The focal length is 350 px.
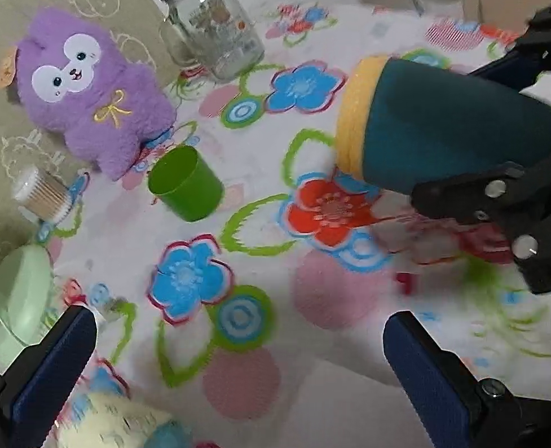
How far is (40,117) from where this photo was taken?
318 millimetres

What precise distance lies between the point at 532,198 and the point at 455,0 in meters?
0.724

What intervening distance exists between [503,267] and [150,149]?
0.382m

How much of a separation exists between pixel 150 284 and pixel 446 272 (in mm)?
231

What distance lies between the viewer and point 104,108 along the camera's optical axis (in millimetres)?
332

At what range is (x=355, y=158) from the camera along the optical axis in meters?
0.153

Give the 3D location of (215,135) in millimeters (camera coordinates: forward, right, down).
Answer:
(353, -63, -93)

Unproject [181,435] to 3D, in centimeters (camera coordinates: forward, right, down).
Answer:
(18.7, -5.6, 13.7)

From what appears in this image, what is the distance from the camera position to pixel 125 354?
0.253 metres

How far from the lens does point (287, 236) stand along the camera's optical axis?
25.5 cm

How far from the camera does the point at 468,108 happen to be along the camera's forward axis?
12.4 cm

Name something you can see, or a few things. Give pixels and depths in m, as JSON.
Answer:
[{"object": "cup", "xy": [449, 126], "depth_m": 0.127}]

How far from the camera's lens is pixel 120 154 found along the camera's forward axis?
365mm

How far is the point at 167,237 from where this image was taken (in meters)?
0.302

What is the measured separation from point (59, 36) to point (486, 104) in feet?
1.366

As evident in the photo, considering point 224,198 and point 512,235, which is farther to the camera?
point 224,198

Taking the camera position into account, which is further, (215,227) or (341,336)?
(215,227)
